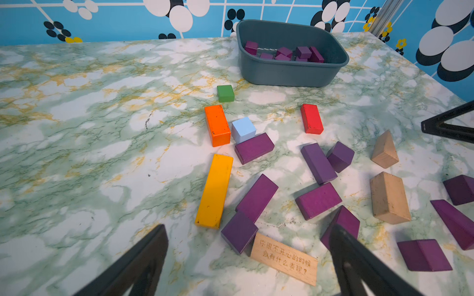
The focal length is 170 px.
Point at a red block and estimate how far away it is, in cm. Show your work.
Pixel: (310, 113)
Edge pixels: (302, 121), (320, 117)
Apparent size = √((320 − 302)² + (121 − 117)²) = 18 px
Actual size ≈ 3.5 cm
Distance from the camera = focal length × actual size / apparent size = 170 × 3.5 / 18 = 33.1 cm
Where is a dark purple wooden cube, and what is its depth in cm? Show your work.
Pixel: (339, 155)
Edge pixels: (331, 165), (348, 147)
Apparent size = √((348 − 331)² + (165 − 147)²) = 25 px
Actual size ≈ 3.8 cm
Distance from the camera = focal length × actual size / apparent size = 170 × 3.8 / 25 = 25.8 cm
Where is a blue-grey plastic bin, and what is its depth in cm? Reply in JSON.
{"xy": [274, 35], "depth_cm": 42.7}
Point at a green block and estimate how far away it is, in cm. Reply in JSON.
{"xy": [224, 89], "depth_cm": 32.9}
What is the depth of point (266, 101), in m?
0.350
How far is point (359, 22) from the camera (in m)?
0.635
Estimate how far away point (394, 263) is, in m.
0.212
